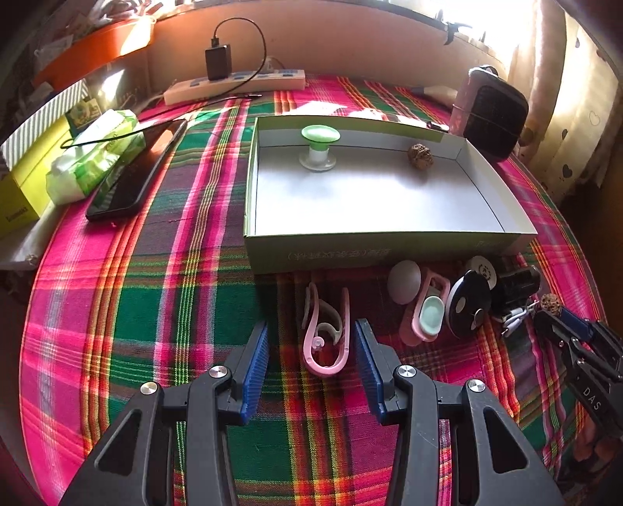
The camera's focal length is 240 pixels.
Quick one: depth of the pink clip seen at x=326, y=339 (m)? Estimated at 0.126m.
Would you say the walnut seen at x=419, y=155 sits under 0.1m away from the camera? no
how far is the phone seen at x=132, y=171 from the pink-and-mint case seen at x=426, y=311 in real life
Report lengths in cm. Somewhere around 28.7cm.
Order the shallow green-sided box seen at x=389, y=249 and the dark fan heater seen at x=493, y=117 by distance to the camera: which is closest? It's the shallow green-sided box.
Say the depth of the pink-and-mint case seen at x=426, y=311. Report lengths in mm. Maybe 117mm.
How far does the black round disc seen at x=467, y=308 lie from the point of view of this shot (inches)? I'd estimate 4.7in.
